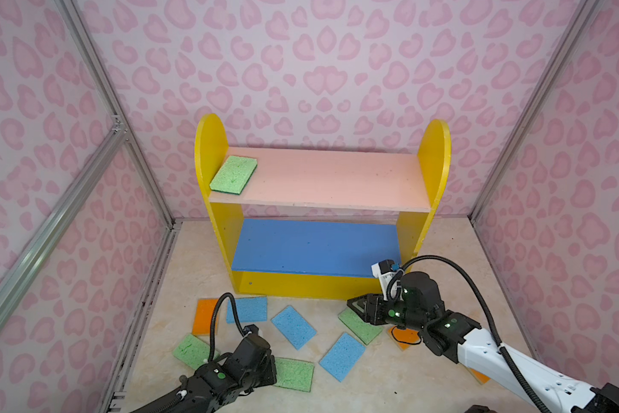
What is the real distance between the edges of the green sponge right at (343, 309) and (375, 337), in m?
0.120
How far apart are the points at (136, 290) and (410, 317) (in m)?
0.876
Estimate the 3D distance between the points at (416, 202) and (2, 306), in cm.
80.8
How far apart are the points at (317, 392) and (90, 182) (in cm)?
77.9
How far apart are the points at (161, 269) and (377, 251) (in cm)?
73.9
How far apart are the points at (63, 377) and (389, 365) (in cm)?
80.7
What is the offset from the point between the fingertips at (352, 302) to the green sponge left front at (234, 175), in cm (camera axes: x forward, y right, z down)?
-7.4, -28.0, -30.3
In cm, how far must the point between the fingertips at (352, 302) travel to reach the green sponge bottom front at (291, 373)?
25.3
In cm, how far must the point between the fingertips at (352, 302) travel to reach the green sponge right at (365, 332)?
16.5
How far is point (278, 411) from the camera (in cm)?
80.8
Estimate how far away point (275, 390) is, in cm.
83.0
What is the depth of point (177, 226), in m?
1.242
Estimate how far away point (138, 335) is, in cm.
95.5
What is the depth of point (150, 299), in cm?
103.6
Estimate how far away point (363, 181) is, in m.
0.742
